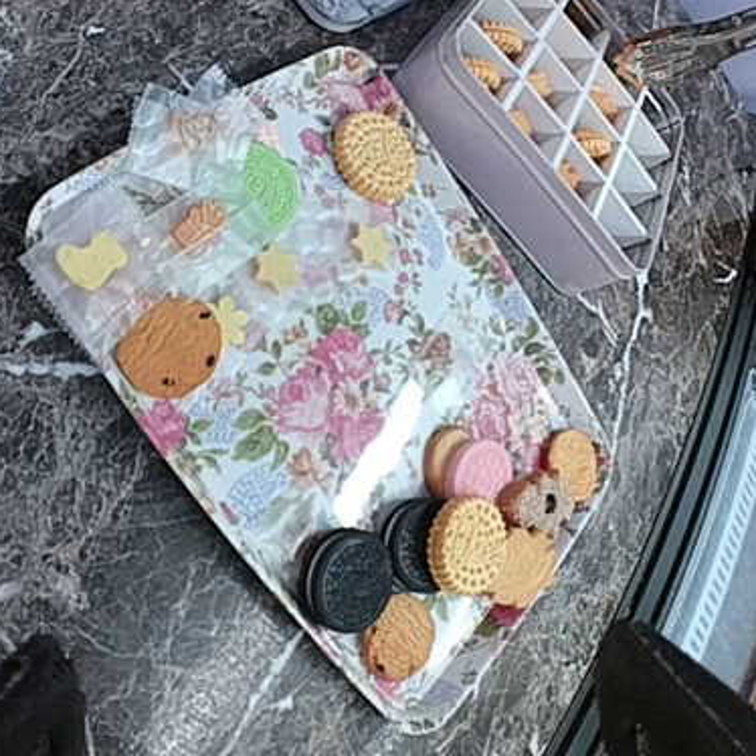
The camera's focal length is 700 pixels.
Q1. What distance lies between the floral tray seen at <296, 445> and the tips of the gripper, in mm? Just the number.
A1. 204

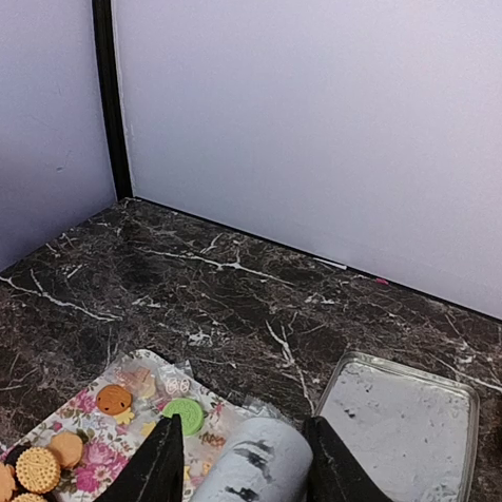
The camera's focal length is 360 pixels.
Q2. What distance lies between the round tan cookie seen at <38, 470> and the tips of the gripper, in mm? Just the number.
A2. 302

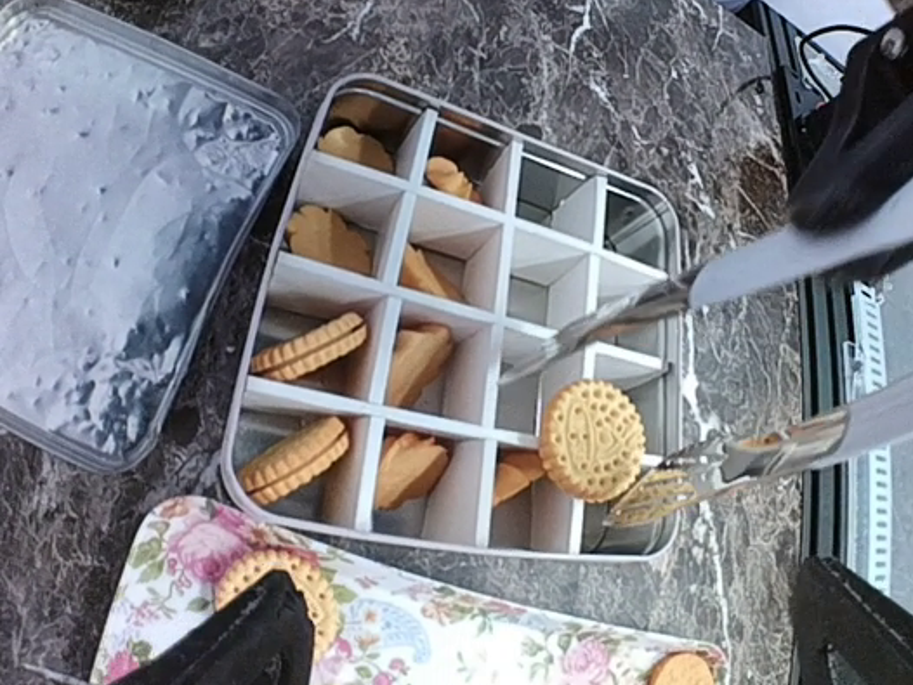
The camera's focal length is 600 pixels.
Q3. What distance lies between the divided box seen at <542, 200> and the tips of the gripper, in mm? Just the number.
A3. 234

